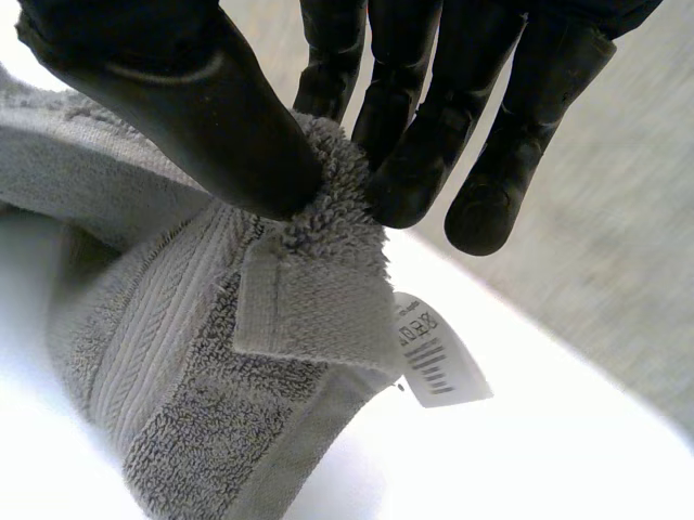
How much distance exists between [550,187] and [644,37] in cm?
20.3

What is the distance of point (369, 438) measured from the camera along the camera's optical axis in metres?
0.385

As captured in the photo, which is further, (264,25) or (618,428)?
(264,25)

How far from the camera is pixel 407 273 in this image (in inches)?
24.12

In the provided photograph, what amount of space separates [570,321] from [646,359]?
0.105 meters

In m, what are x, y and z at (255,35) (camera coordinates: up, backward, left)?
(0.417, -0.800, 0.165)

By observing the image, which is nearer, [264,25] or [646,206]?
[646,206]

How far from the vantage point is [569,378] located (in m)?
0.566

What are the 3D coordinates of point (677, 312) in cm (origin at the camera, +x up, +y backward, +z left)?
(-7.4, -55.6, -43.9)

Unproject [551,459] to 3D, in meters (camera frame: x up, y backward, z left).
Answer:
(-0.203, -0.421, -0.207)

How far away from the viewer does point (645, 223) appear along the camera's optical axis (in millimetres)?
551

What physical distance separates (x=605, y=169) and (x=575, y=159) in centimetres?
3.9

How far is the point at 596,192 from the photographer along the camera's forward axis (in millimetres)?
571

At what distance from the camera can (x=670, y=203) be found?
1.748 feet

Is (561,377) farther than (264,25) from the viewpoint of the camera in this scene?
No

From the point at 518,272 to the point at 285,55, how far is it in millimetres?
554

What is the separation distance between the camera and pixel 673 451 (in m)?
0.537

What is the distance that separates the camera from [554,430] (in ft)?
1.505

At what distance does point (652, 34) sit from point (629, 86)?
58mm

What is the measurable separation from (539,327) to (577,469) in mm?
255

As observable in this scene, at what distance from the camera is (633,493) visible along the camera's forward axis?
17.16 inches
